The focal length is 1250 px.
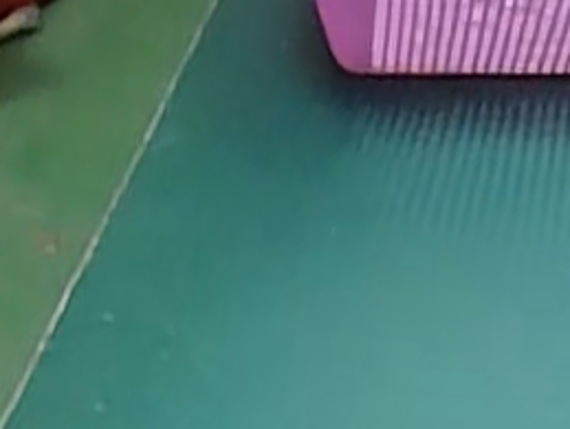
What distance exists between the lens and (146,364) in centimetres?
36.8

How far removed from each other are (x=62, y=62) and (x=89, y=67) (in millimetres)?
39

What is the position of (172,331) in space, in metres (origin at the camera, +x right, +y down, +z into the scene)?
(-0.034, 0.035, 0.375)

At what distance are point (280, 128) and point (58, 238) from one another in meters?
0.969

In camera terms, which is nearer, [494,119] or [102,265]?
[102,265]

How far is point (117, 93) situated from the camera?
58.84 inches

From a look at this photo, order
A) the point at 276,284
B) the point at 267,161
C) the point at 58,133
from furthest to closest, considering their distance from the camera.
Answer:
the point at 58,133
the point at 267,161
the point at 276,284

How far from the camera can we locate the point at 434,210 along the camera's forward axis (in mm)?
409

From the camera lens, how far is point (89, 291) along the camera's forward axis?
38.4 centimetres

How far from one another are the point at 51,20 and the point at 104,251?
127.3 cm

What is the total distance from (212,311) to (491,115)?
12.5 centimetres

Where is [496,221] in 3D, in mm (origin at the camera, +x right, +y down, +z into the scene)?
(67, 2, 408)

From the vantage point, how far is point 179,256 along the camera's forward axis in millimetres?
395

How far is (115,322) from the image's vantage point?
37.9 cm

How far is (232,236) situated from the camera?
1.315ft

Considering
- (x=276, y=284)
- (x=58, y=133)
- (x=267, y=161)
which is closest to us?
(x=276, y=284)

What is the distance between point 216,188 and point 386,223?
0.186 feet

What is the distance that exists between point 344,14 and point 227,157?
0.062 meters

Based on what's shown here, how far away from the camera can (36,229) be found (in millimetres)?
1388

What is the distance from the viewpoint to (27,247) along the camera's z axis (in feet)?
4.531

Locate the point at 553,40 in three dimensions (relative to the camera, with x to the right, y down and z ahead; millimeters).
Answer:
(89, -58, 424)

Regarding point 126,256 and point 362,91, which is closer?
point 126,256
